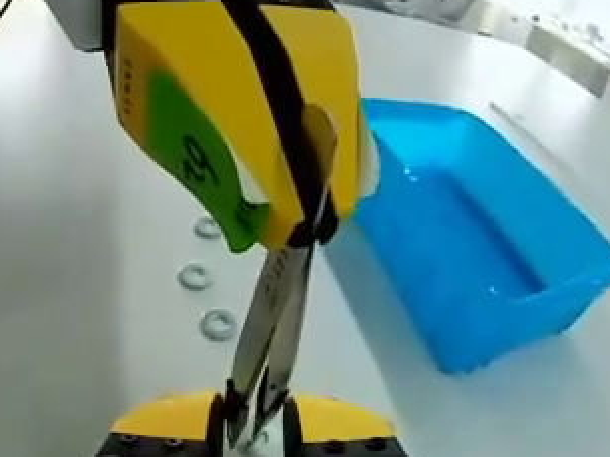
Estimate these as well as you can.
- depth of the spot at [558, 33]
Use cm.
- It's 242.6 cm away.
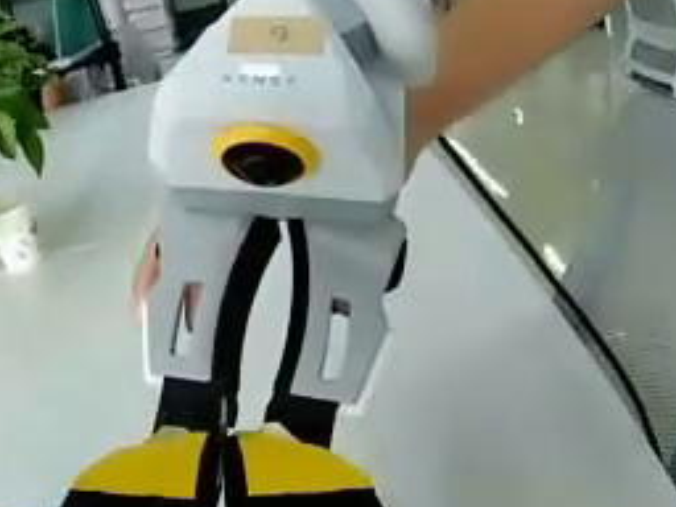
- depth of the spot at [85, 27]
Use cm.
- It's 156.8 cm away.
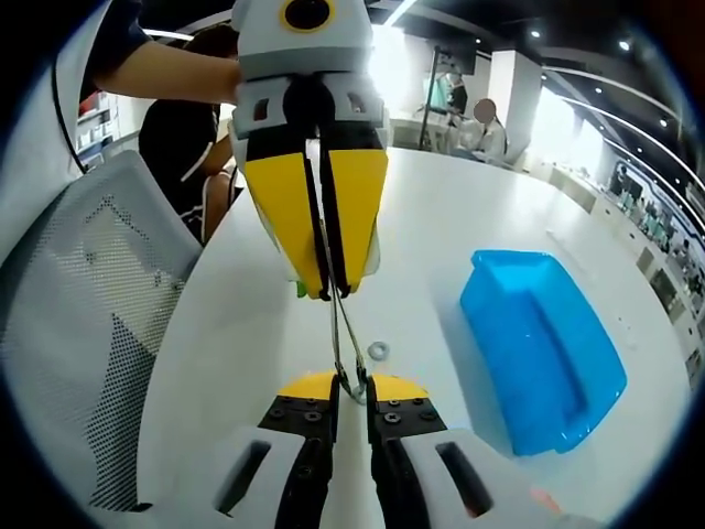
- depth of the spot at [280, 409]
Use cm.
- It's 7.3 cm away.
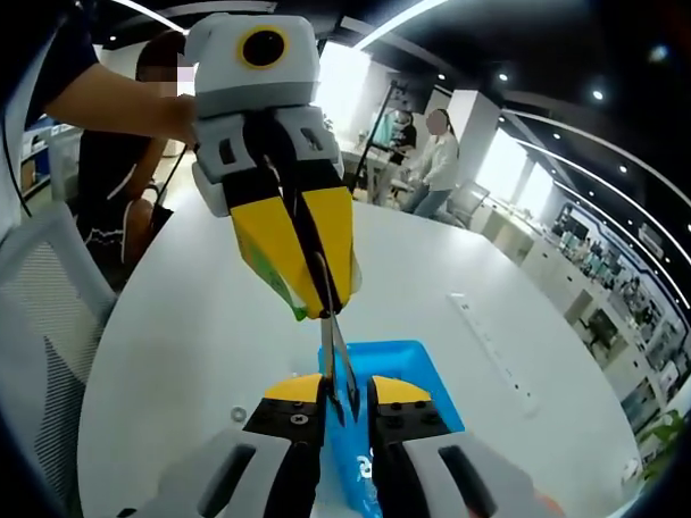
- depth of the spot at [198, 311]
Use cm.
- It's 25.7 cm away.
